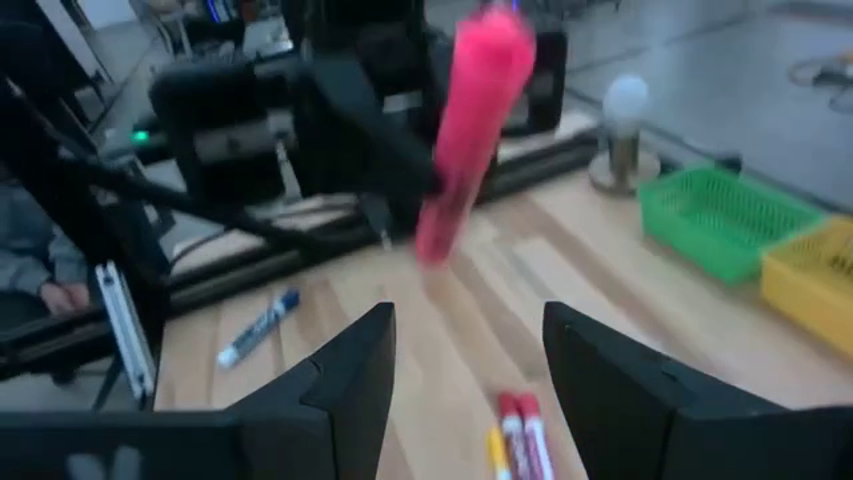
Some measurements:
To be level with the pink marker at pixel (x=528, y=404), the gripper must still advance 21.4 cm.
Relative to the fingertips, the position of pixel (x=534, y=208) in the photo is higher.
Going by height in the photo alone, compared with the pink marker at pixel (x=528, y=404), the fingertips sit higher.
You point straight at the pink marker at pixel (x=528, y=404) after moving 7.9 cm right and 21.5 cm down.
